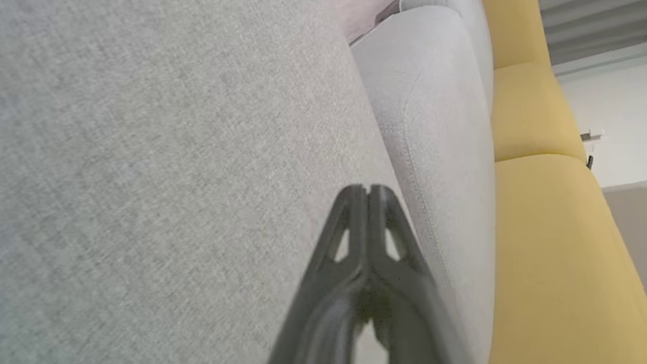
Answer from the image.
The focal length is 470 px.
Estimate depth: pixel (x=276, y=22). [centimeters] 27 centimeters
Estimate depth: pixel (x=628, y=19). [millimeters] 2998 millimeters
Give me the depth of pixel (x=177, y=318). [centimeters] 16 centimeters
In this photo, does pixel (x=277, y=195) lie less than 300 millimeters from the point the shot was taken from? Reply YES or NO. YES
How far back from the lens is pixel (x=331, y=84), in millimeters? 324 millimeters
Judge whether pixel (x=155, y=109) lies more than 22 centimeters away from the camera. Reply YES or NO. NO
